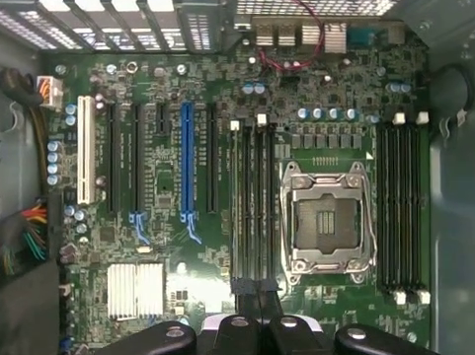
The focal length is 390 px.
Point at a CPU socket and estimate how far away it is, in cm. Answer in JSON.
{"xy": [328, 237], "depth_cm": 32.8}
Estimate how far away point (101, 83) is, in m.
0.326
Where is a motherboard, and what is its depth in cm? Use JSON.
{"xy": [207, 172], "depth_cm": 32.1}
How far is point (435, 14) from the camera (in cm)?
25.3
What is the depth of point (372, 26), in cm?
31.2
